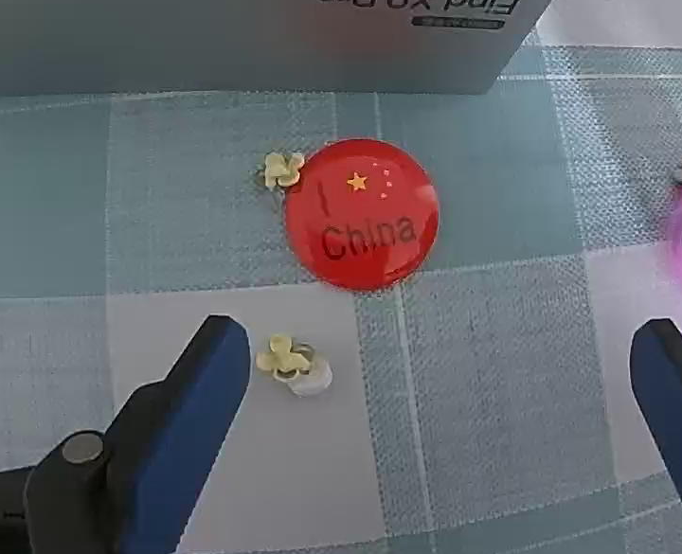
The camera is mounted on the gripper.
[request] Give the depth of the grey box at (211,26) relative to the camera.
[reply] 5.1 inches
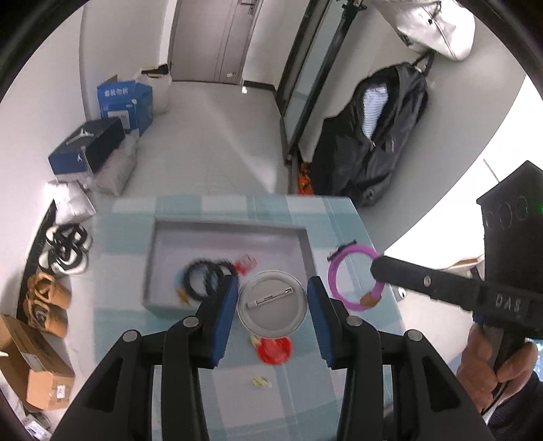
[request] Give the depth of the surface at (321,387) relative to the camera.
[reply] 7.8 inches
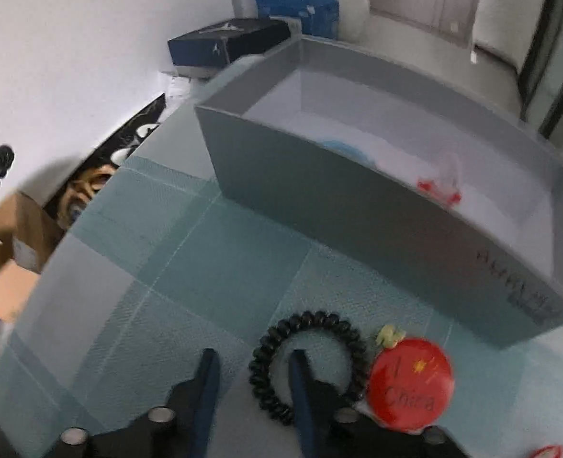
[request] Give the depth of the surface at (270,254) relative to the camera.
[reply] 5.7 inches
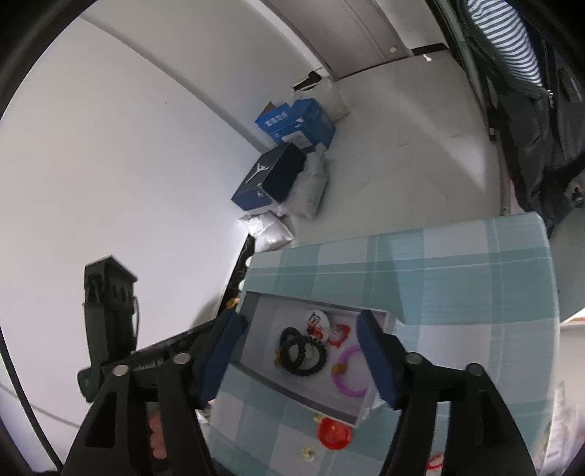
[request] Give the depth of the red round ornament at (333,436) relative to the camera.
[reply] 6.9 inches
